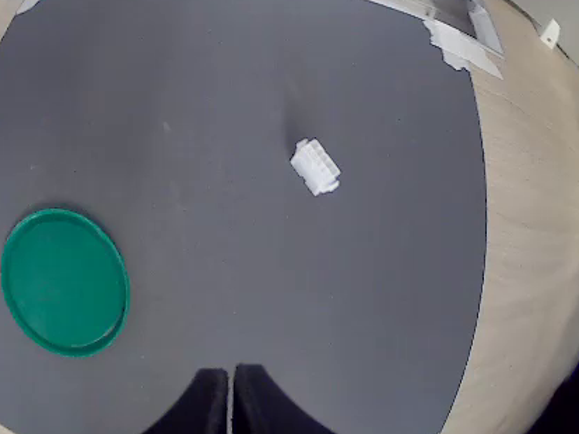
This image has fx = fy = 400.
The range from the camera to the lid is 7.5 inches.
The longest side of the terminal is approximately 1.3 inches.
The image puts the terminal at a depth of 8.0 inches.
